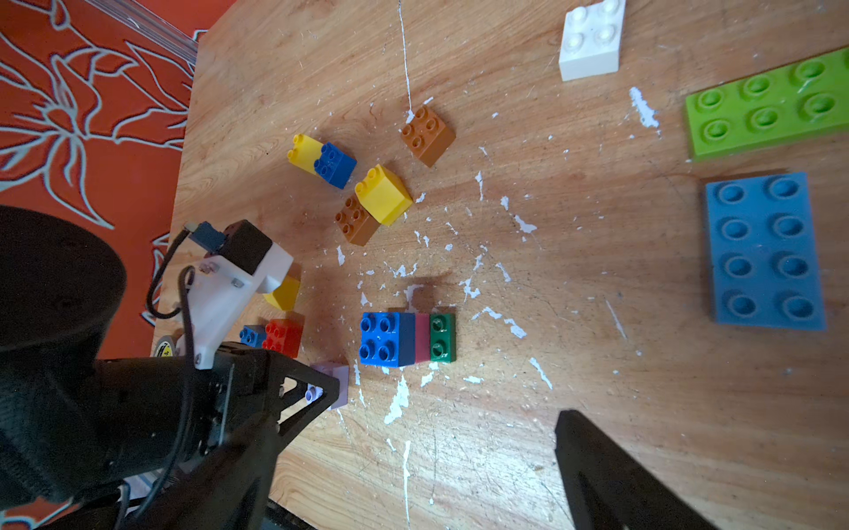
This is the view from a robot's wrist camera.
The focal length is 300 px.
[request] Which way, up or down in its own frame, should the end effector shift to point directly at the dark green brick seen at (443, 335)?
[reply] down
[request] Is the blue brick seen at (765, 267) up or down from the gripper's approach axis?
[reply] up
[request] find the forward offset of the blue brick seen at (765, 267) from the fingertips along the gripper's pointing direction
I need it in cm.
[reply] 5.5cm
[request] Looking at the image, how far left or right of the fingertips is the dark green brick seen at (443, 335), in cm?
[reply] 1.9cm to the right
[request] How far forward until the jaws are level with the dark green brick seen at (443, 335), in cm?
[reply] 10.6cm
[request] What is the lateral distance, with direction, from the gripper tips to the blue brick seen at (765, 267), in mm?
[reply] 154mm to the right
